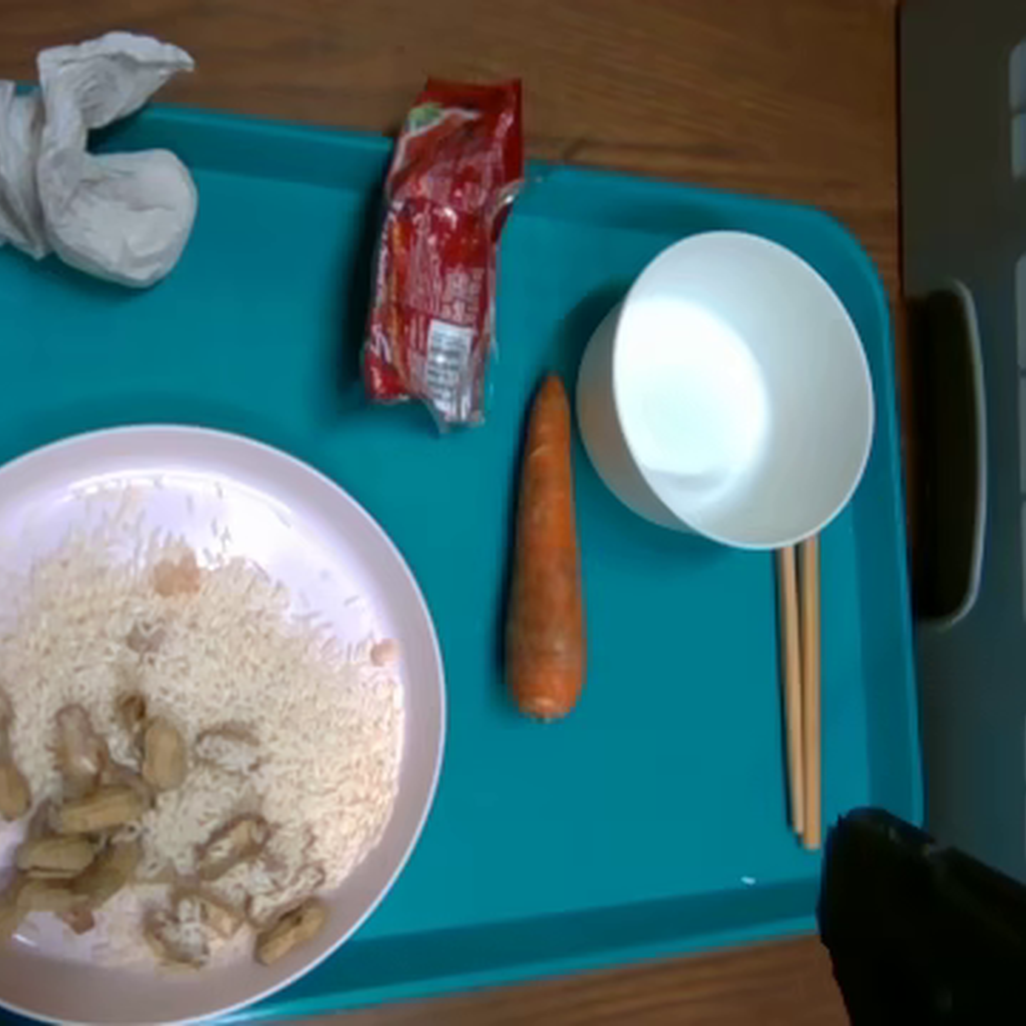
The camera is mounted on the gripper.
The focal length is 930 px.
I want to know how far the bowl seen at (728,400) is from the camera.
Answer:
381 mm.
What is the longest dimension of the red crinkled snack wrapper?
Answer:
116 mm.
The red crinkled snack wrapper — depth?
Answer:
341 mm.
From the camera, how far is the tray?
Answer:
359 mm.
